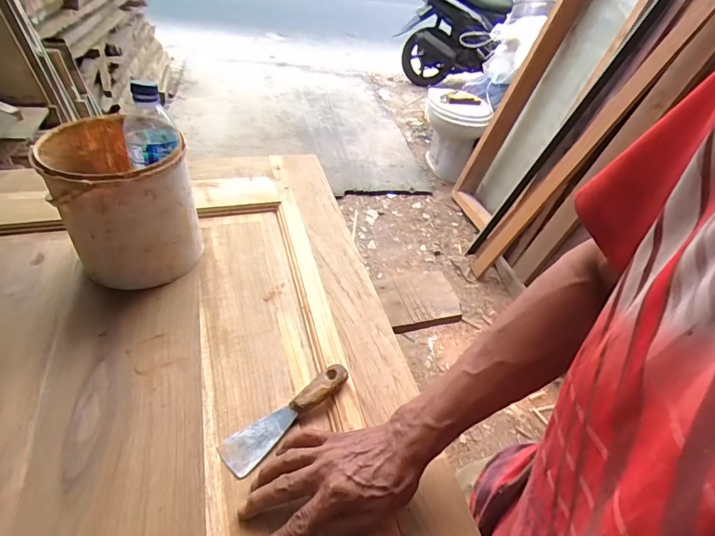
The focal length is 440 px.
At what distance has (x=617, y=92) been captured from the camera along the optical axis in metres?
1.546

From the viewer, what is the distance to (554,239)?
177.7cm

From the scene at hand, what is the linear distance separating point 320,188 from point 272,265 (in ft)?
0.778

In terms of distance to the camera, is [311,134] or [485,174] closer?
[485,174]

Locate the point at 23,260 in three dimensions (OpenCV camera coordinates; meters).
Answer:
(-0.506, -0.011, 0.661)

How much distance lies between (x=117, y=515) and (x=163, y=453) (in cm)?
6.5

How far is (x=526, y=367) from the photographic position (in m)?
0.395

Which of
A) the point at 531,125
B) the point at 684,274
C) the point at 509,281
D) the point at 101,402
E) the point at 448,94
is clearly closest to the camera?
the point at 684,274

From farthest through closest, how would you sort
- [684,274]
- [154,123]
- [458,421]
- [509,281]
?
[509,281], [154,123], [458,421], [684,274]

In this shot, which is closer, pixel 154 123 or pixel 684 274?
pixel 684 274

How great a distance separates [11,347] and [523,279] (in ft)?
5.639

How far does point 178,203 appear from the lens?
60.1 centimetres

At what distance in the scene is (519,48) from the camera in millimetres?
2484

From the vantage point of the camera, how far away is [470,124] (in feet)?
8.001

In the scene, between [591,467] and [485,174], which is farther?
[485,174]

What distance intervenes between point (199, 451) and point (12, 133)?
1305 mm

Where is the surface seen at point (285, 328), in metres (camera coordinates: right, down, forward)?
(-0.099, 0.084, 0.601)

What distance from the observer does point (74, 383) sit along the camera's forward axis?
1.687ft

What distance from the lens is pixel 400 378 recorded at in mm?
552

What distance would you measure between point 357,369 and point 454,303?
0.227 meters

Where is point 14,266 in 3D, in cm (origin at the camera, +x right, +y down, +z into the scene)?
(-51.2, -0.2, 65.1)

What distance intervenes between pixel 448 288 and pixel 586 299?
35.2 cm

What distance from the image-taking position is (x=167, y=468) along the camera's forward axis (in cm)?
45.7
